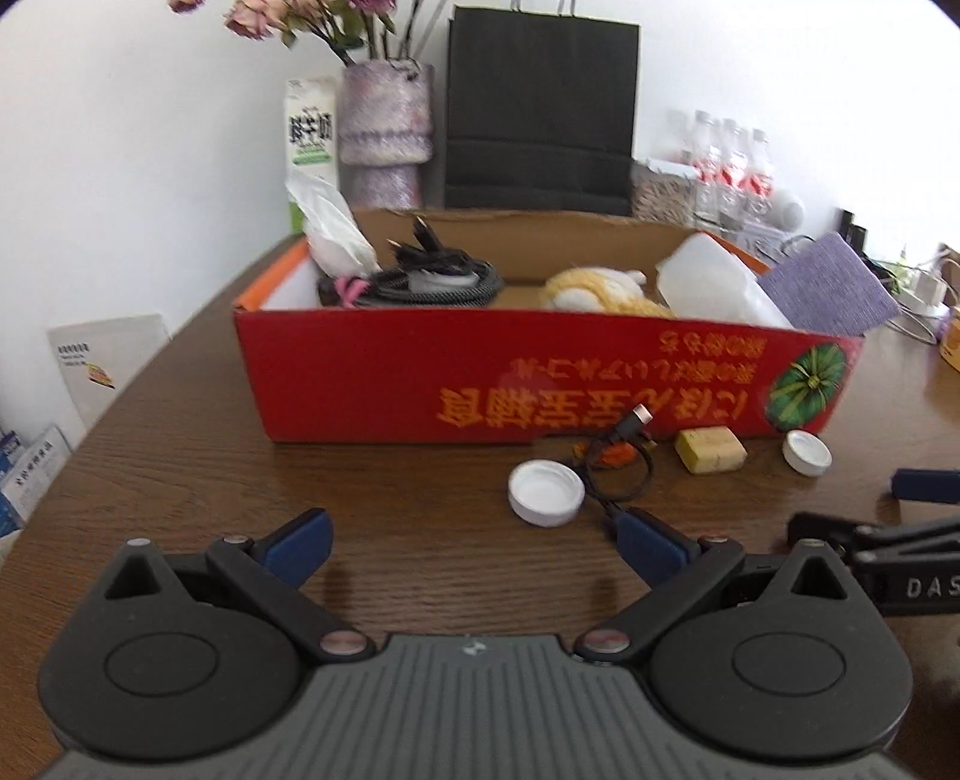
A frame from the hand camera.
Would turning the camera right swing it away from or toward the yellow block located at [710, 450]? Return JSON. Answer: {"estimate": "toward"}
If a scanner moves across this frame right to left, which of the yellow block located at [710, 450] or the white cap located at [545, 494] gets scanned earlier? Return JSON. Answer: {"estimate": "the yellow block"}
